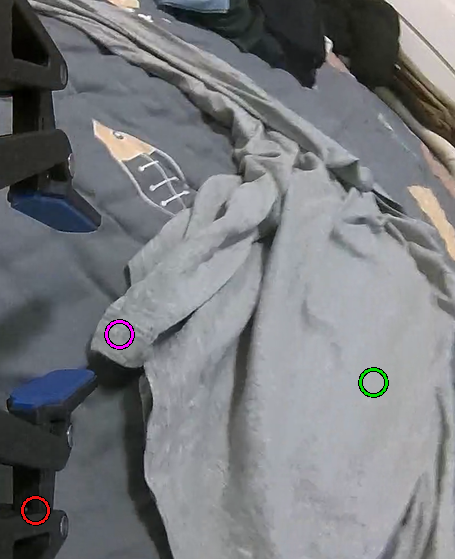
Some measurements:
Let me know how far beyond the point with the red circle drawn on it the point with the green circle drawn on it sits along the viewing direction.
21.8cm

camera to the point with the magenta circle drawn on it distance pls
17.2cm

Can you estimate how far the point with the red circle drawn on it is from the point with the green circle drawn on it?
26.6cm

